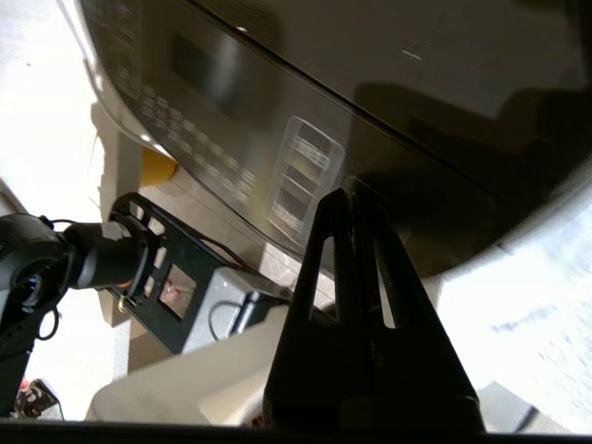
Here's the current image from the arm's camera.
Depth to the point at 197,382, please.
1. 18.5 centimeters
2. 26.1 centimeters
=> 2.
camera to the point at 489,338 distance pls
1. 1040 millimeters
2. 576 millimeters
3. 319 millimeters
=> 3.
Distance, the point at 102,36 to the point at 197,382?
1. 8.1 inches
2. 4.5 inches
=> 1.
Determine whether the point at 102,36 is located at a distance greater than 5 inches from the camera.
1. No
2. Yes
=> 2.
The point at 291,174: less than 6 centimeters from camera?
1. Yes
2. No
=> 2.
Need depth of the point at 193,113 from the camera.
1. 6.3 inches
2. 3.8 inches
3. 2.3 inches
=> 1.
